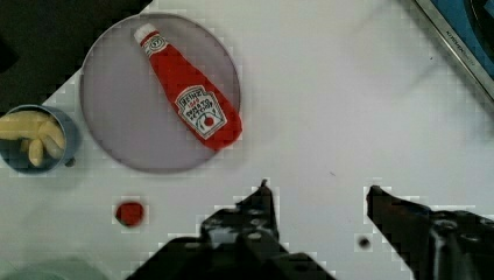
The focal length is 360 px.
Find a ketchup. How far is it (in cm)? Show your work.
Pixel: (206, 112)
Edges: (136, 32), (232, 142)
Size in the image = sqrt((232 - 136)^2 + (142 - 32)^2) = 146 px
Real size ≈ 20.8 cm
Depth = focal length * real size / size in the image = 360 * 20.8 / 146 = 51.3 cm
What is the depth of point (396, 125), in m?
0.568
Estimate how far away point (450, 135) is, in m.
0.567
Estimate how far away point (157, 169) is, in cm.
55.2
